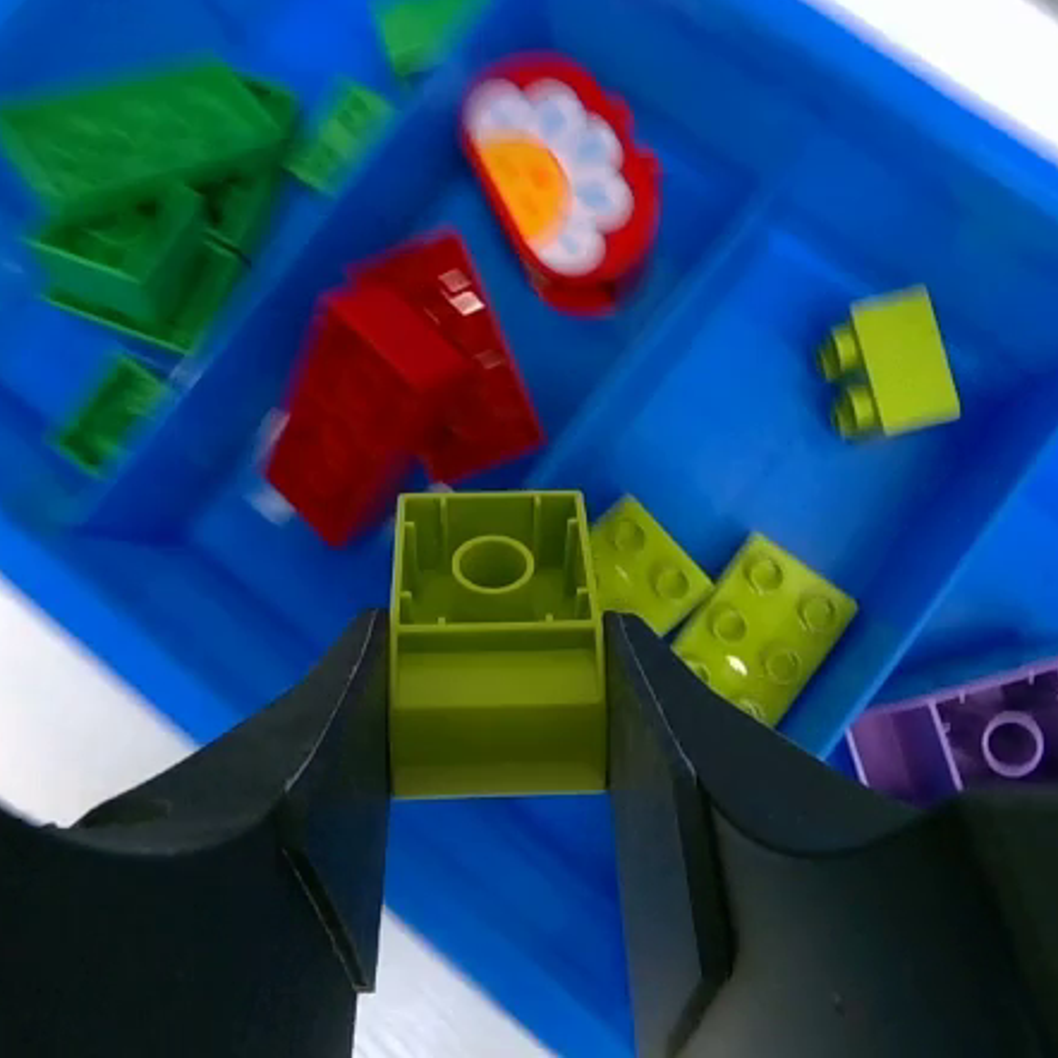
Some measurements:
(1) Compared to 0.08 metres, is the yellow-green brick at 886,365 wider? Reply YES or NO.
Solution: NO
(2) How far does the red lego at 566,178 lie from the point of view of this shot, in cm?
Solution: 24.0 centimetres
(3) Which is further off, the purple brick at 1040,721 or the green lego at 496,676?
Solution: The purple brick
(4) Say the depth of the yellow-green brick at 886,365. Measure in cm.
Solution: 22.9 centimetres
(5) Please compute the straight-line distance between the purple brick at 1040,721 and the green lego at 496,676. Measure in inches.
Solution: 5.8 inches
